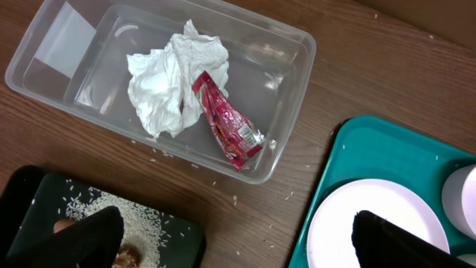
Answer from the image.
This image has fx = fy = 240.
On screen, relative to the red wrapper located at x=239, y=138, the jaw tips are lower.
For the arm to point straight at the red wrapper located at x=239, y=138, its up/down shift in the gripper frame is 3.3 inches down.
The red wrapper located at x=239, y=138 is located 9.8 inches from the end effector's fingertips.
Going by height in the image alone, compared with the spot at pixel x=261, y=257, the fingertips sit higher.
